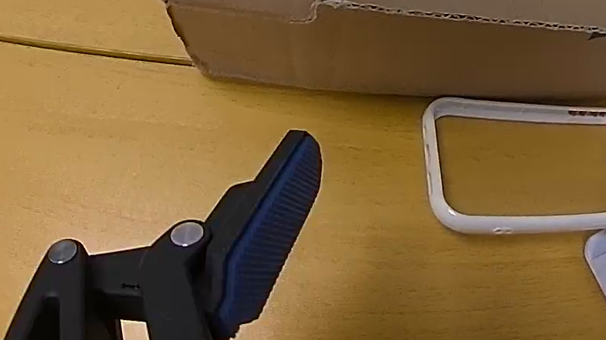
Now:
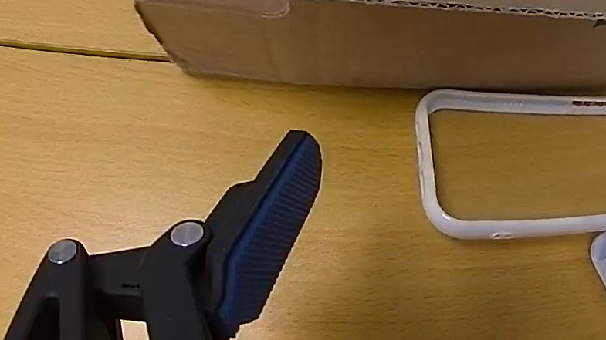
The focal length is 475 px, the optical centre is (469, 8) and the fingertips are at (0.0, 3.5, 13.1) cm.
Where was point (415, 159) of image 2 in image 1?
[422, 160]
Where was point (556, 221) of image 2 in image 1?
[554, 219]
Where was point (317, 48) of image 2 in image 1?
[334, 55]
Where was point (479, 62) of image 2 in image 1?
[482, 71]
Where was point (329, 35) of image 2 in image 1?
[347, 42]
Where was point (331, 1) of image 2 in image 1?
[354, 10]
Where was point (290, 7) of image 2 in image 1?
[317, 14]
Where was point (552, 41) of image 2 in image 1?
[550, 53]
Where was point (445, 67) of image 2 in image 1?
[450, 76]
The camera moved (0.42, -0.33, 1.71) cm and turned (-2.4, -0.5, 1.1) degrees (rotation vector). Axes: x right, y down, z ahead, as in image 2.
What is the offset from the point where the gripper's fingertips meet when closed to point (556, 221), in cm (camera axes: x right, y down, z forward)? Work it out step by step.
Match in image 1: (554, 219)
Lens distortion: noticeable, but triangulation still works here
With the camera's turn undone = (554, 219) rotated by (2.4, 0.5, -1.1) degrees = (561, 194)
Disparity in y = 194 - 221 = -27 px
Pixels from centre = 194 - 8 = 186 px
Depth = (focal length * move down - pixels from centre * move ahead) / disparity = (475 * (-0.33) - 186 * 1.71) / (-27) = (-156.75 - 318.06) / (-27) = -474.81 / (-27) = 17.6 cm
Right of the camera ~ 3.5 cm
Down from the camera ~ 8.6 cm
From the fingertips = (right, down, depth) - fingertips = (3.5, 8.6, 17.6) - (0.0, 3.5, 13.1) = (3.5, 5.1, 4.5) cm
Between the fingers? no
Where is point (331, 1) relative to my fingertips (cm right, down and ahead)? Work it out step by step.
Match in image 1: (354, 10)
Lens distortion: small
With the camera's turn undone = (354, 10) rotated by (2.4, 0.5, -1.1) degrees = (358, -8)
Disparity in x = 358 - 331 = 27 px
Pixels from centre = 358 - 469 = -111 px
Depth = (focal length * move right - pixels from centre * move ahead) / disparity = (475 * 0.42 - (-111) * 1.71) / 27 = (199.5 - (-189.81)) / 27 = 389.31 / 27 = 14.4 cm
Right of the camera = (x - centre x) * depth / focal length = (331 - 469) * 14.4 / 475 = -4.2 cm
Down from the camera = (y - centre y) * depth / focal length = (1 - 8) * 14.4 / 475 = -0.2 cm
From the fingertips = (right, down, depth) - fingertips = (-4.2, -0.2, 14.4) - (0.0, 3.5, 13.1) = (-4.2, -3.7, 1.3) cm
Between the fingers? no
